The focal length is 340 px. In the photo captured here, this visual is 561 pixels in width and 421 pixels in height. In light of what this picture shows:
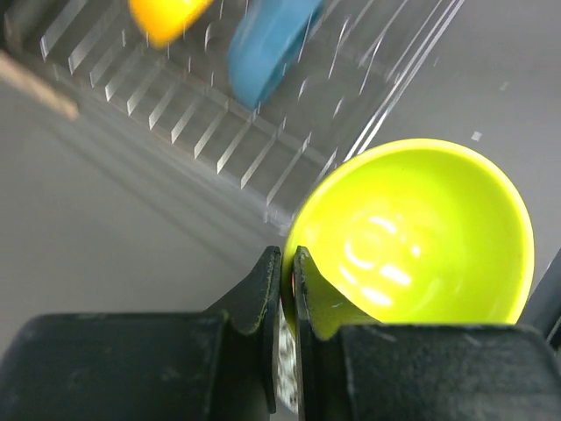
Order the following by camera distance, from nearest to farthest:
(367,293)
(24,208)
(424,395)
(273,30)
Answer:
(424,395), (367,293), (273,30), (24,208)

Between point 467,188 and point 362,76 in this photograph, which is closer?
point 467,188

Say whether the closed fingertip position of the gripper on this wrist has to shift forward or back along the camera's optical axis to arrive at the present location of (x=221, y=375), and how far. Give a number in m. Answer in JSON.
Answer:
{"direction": "back", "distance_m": 0.114}

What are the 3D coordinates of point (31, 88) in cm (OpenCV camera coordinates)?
(-24.9, -12.0, 33.2)

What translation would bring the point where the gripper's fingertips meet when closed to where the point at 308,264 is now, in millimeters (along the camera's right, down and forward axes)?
(7, -1, -30)

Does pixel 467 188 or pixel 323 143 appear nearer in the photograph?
pixel 467 188

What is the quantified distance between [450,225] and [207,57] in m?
0.331

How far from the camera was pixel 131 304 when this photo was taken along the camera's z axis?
350 mm

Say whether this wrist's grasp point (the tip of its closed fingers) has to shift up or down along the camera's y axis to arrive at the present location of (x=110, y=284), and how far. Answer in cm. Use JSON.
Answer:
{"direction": "down", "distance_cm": 5.8}

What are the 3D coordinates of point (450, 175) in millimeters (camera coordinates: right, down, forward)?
(75, -16, 153)

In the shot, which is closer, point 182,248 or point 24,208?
point 182,248

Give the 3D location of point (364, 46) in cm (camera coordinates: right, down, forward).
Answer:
(8.7, -17.9, 37.2)

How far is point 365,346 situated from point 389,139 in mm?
346

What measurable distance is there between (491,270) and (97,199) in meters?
0.373

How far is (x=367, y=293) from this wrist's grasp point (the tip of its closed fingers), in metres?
0.056

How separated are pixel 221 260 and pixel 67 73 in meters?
0.295

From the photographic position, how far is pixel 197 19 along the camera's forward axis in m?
0.399

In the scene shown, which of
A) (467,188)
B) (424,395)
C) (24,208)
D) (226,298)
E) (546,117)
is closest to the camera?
(424,395)

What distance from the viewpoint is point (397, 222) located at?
0.176m

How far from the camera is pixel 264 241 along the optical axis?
34.7cm

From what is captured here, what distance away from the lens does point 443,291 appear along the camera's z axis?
17.5 cm

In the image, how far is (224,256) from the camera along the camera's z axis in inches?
13.73

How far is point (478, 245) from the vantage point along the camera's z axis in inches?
6.52

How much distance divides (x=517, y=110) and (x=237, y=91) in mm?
281

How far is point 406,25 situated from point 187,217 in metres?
0.315

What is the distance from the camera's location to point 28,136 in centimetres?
39.7

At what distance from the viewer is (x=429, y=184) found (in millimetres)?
163
